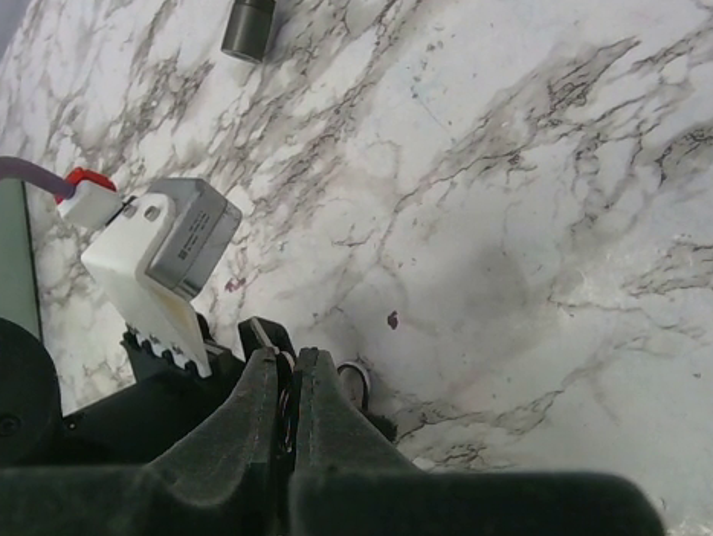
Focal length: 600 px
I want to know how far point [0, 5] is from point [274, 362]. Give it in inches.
It's about 33.6 in.
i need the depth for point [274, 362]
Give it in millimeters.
I'd estimate 131 mm.
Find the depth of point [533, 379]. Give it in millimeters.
Its depth is about 271 mm.
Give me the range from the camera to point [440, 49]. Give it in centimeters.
Around 31.3 cm.
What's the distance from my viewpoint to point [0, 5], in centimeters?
Point [0, 5] sits about 76.1 cm away.
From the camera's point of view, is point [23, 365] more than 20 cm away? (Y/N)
N
